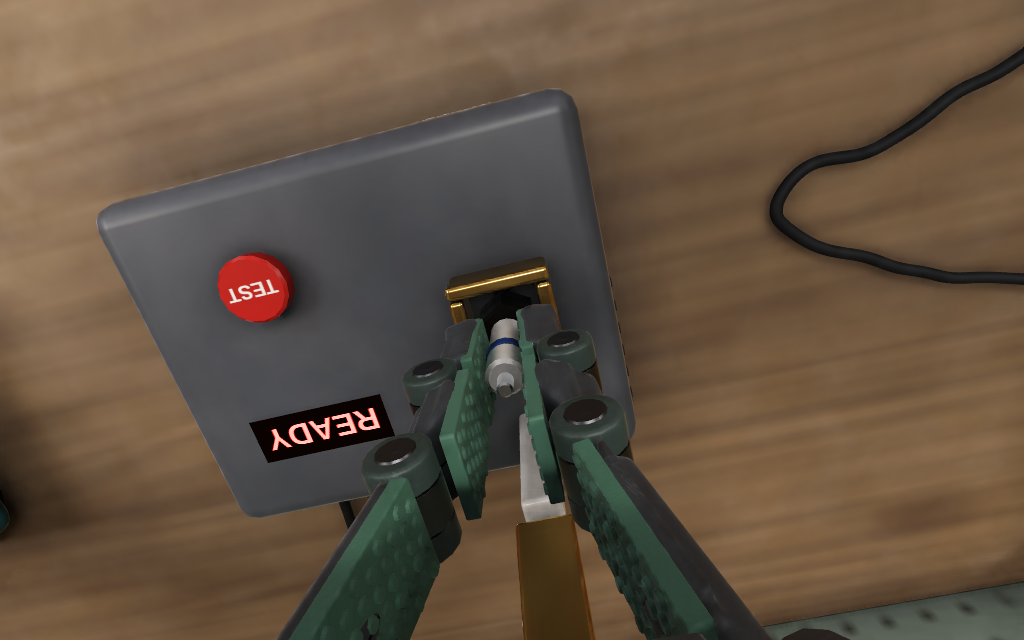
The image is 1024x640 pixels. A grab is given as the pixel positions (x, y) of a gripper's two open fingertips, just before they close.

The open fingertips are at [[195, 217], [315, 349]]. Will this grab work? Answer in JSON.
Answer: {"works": true}

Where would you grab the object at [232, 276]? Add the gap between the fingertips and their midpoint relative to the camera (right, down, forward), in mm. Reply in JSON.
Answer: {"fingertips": [[219, 230], [299, 334]], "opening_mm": 50, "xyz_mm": [-102, -14, 214]}

